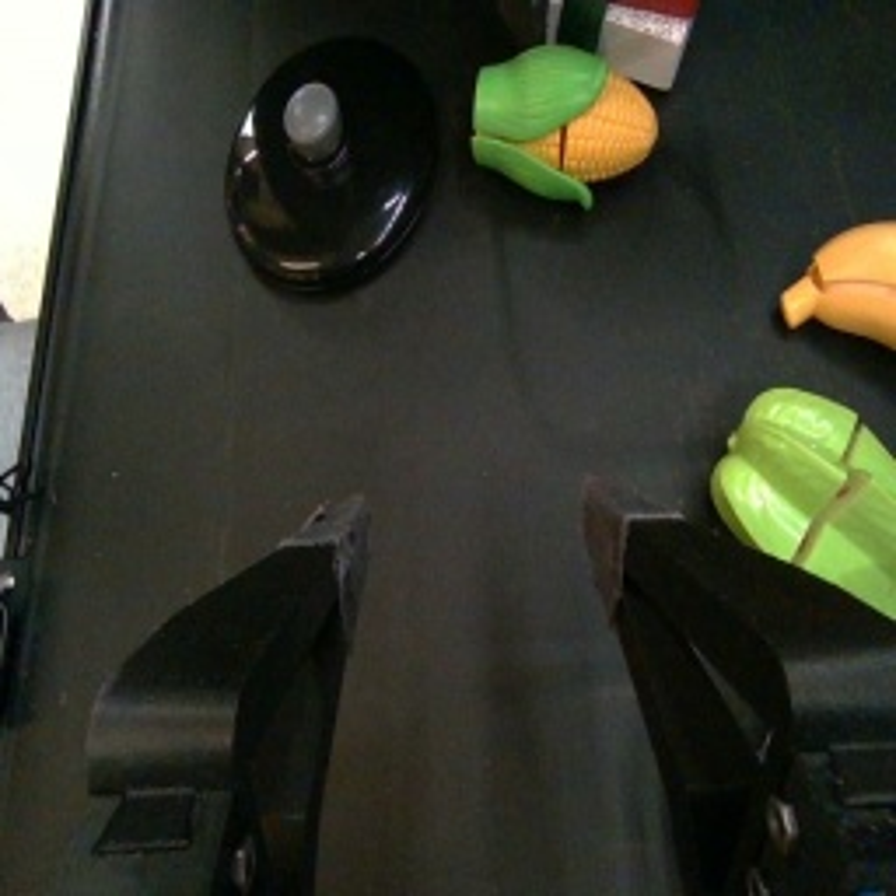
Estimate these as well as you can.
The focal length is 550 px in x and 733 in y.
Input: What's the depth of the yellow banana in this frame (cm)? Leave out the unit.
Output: 21.0
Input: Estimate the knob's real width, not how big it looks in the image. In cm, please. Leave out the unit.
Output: 2.7
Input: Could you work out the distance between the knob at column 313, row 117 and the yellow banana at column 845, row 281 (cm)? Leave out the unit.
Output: 23.3
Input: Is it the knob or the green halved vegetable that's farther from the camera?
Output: knob
